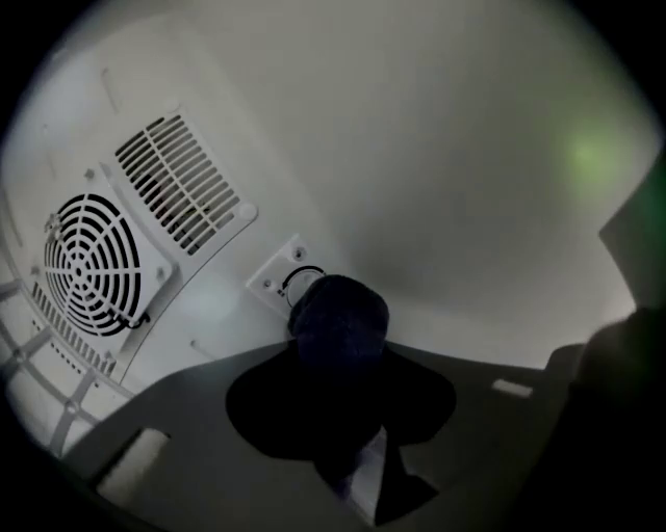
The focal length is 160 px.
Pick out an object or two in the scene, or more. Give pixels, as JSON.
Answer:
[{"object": "dark blue cloth", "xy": [339, 317]}, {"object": "round fan grille", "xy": [94, 266]}]

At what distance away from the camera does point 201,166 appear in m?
0.07
